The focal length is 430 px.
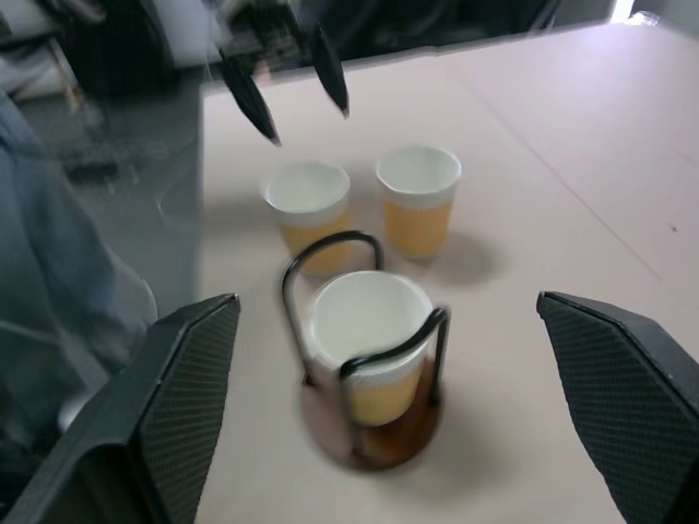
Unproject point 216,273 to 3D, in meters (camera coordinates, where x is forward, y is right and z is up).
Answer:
(0.408, -0.121, -0.011)

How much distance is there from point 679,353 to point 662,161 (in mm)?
520

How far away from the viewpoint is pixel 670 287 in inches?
14.00

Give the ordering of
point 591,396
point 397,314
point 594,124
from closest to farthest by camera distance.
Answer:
point 591,396, point 397,314, point 594,124

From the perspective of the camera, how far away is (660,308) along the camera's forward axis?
0.342 metres

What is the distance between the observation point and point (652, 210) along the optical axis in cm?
42.1

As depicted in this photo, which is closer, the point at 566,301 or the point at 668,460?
the point at 668,460

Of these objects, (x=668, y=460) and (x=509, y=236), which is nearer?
(x=668, y=460)

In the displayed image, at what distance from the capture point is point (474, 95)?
611 mm

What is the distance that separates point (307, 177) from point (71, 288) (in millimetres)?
695

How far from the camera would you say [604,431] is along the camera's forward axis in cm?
7.8

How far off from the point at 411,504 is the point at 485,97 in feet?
1.758

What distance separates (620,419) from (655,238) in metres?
0.405

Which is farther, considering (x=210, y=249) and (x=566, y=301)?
(x=210, y=249)

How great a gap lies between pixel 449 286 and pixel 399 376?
166 millimetres

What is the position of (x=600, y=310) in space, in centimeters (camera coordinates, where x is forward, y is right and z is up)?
(8.3, 4.9, -1.0)

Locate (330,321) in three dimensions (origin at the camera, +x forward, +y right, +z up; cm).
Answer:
(24.0, -0.8, -3.3)

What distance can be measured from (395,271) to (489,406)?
0.470 feet

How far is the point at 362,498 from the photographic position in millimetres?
267

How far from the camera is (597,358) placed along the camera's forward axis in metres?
0.081

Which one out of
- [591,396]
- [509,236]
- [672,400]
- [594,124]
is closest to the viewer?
[672,400]

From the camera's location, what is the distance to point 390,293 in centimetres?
24.8

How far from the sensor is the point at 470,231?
0.420 m
